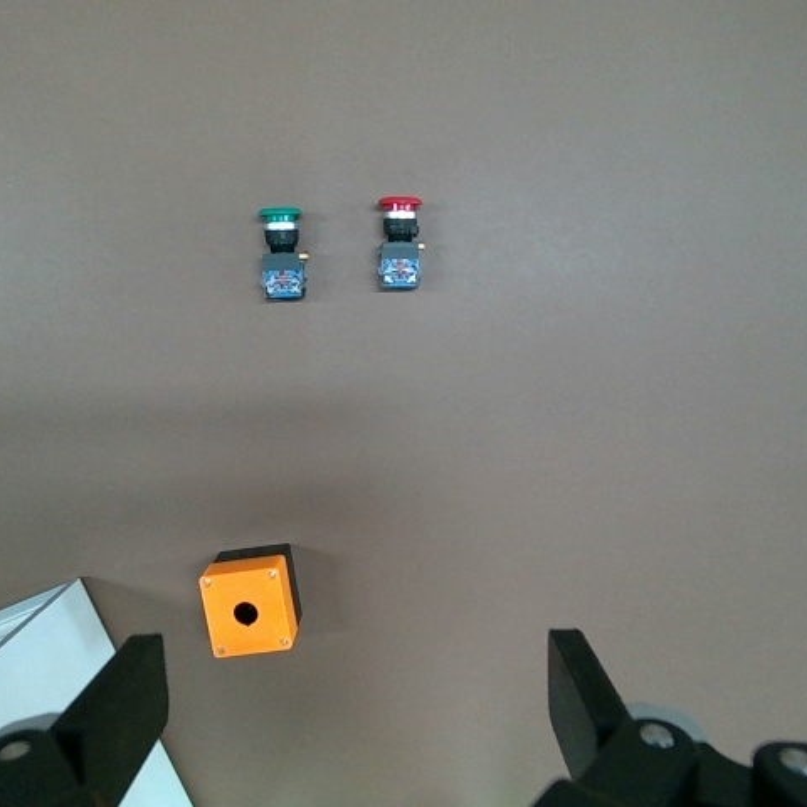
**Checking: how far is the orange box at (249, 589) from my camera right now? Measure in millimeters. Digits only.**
574

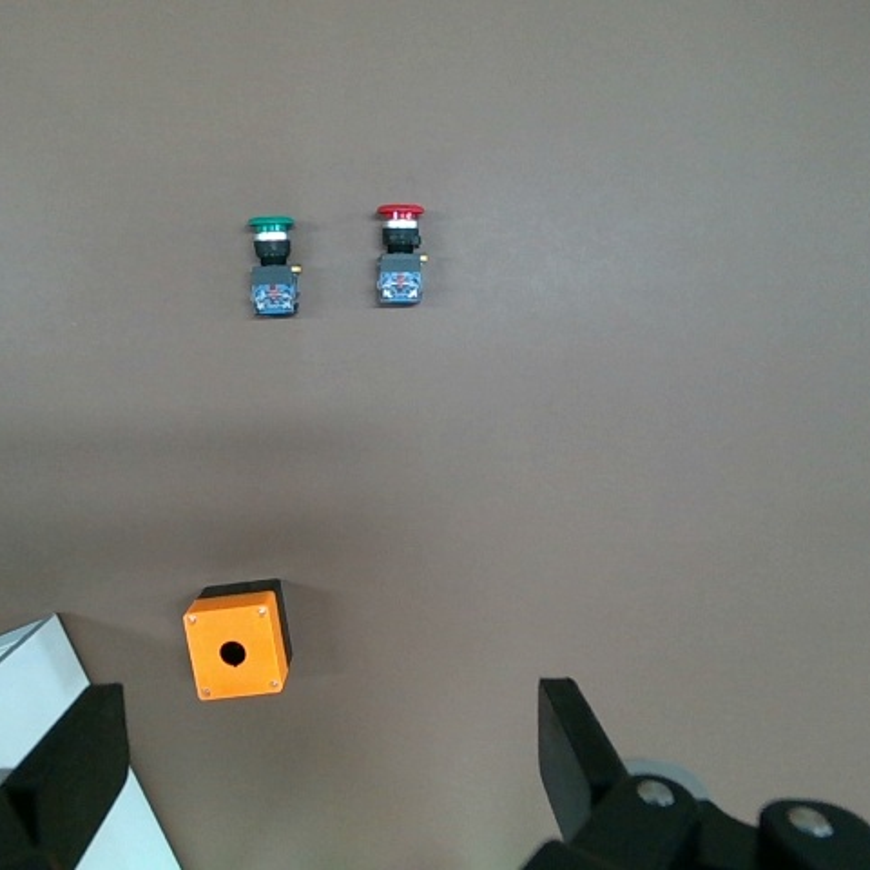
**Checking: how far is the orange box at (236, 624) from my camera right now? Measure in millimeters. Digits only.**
576

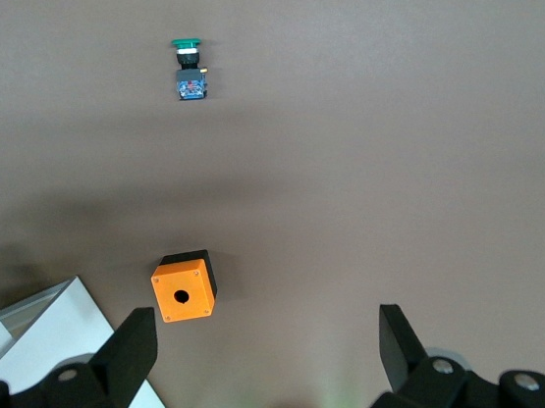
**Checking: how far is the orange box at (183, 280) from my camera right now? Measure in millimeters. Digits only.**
541

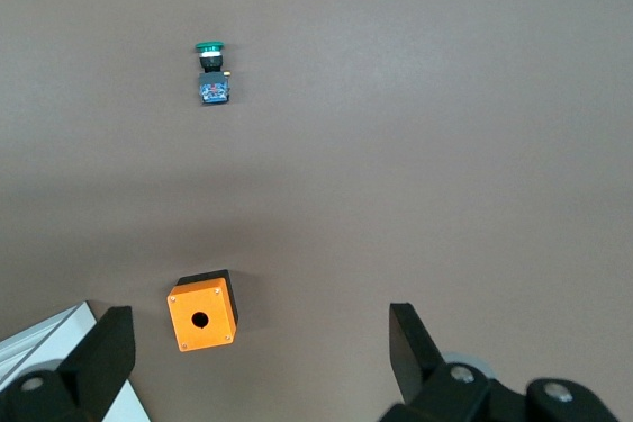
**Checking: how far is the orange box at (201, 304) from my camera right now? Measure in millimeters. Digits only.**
558

